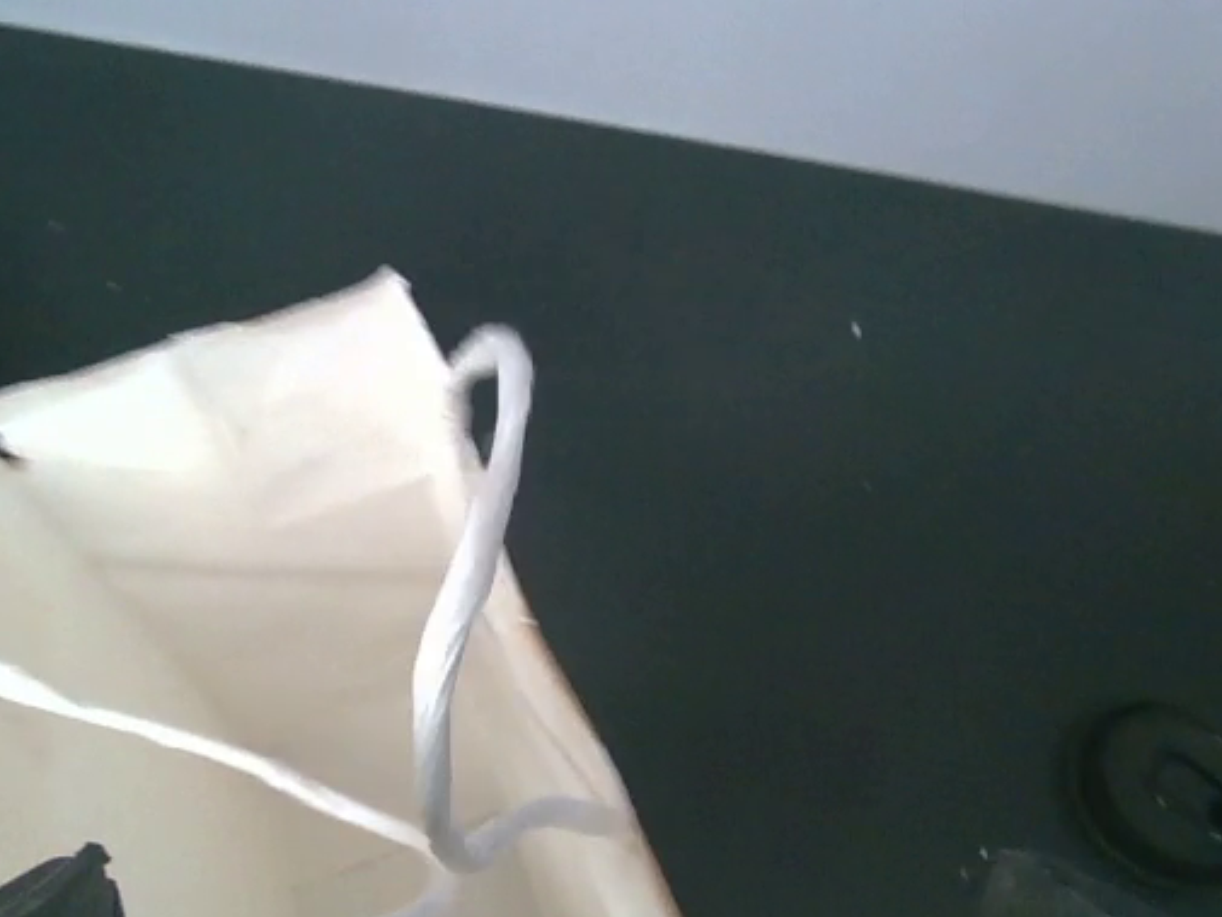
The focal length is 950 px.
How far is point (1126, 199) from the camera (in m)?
0.59
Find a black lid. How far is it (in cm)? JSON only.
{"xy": [1167, 794], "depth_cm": 41.8}
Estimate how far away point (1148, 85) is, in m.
0.53
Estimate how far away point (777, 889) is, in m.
0.42
